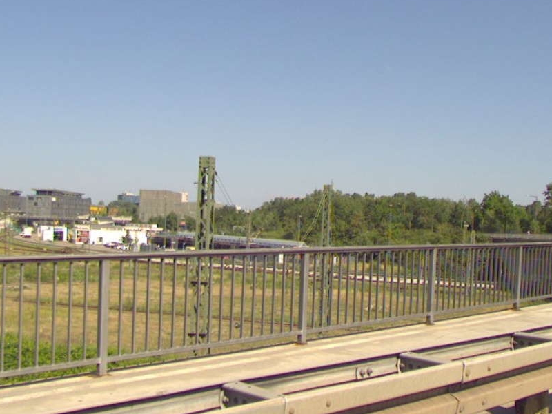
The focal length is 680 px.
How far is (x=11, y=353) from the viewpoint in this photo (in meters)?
38.5

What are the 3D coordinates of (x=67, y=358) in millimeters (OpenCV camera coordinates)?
(-11900, 8269, 38184)

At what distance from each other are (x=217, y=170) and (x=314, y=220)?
13.8 meters

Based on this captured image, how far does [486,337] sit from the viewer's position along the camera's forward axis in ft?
25.6

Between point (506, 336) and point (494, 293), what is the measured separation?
7.27 feet

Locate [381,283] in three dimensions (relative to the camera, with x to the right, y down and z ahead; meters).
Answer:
(1.22, 0.85, 8.02)

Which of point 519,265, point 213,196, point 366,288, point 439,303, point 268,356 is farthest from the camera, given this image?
point 268,356

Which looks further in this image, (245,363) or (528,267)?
(245,363)

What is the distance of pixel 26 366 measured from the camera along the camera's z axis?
37.4m

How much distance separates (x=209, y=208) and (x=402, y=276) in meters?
11.4

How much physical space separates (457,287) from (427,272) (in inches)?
28.2

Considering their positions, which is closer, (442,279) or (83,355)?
(442,279)

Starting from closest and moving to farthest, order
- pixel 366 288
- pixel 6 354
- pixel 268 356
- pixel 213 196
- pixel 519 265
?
pixel 366 288 → pixel 519 265 → pixel 213 196 → pixel 6 354 → pixel 268 356

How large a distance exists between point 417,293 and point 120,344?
138 feet

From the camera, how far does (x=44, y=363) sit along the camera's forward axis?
125 feet

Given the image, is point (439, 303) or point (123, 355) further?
point (123, 355)

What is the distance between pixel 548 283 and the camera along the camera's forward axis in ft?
36.5

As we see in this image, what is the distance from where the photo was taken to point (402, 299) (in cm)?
833

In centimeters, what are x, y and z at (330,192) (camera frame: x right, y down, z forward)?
(286, -69, 3614)

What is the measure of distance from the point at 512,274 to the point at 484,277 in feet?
2.63

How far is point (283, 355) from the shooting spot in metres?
46.4

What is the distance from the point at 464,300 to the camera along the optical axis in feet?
30.6

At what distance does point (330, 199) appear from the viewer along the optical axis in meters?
36.1
